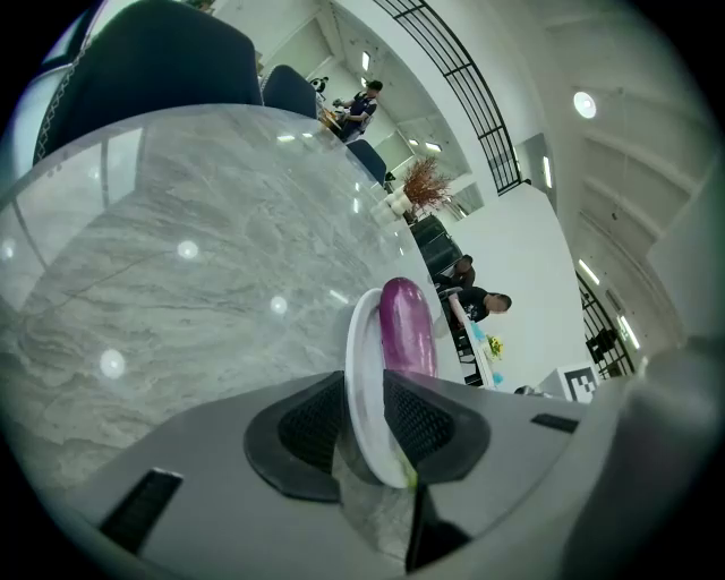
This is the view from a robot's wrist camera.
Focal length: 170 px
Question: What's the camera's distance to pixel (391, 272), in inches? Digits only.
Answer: 11.6

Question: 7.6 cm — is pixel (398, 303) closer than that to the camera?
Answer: No.

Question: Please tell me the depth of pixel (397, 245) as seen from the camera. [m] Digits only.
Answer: 0.432

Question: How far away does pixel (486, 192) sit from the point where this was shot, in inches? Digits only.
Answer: 132.8

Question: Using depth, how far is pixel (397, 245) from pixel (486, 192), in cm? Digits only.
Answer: 472.4

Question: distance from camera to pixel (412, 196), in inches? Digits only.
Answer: 24.9

